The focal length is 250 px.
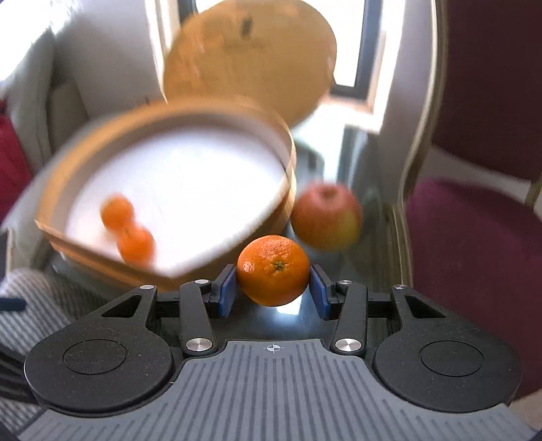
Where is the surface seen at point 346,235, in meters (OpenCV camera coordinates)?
(0.072, 0.015, 0.259)

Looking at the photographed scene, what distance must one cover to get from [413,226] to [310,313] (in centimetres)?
19.8

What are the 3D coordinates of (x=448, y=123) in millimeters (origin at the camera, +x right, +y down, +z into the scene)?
(301, -172, 349)

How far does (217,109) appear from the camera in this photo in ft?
1.318

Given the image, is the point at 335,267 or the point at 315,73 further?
the point at 315,73

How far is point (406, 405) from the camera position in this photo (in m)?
0.037

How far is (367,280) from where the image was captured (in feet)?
0.913

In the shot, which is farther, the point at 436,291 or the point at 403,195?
the point at 403,195

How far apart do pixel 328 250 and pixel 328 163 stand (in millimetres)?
195

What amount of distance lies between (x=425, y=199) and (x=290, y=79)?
0.318 metres

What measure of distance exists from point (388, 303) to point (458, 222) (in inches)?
13.16

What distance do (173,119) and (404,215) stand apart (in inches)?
16.54

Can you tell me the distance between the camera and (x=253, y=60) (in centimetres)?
41.8

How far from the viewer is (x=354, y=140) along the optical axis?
1.526ft

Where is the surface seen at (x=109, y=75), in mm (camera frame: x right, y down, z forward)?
(-444, -385, 478)

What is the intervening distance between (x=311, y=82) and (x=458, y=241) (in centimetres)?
36.3

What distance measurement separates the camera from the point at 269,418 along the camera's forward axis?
1.49 inches

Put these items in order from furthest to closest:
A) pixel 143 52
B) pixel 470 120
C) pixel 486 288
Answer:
1. pixel 143 52
2. pixel 470 120
3. pixel 486 288

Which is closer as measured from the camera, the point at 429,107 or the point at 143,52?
the point at 429,107

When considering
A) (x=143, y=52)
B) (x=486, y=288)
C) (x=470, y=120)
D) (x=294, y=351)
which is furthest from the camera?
(x=143, y=52)

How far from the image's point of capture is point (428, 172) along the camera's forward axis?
40.2cm

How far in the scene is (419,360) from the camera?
49 mm

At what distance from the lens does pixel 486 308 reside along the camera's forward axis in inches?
8.87
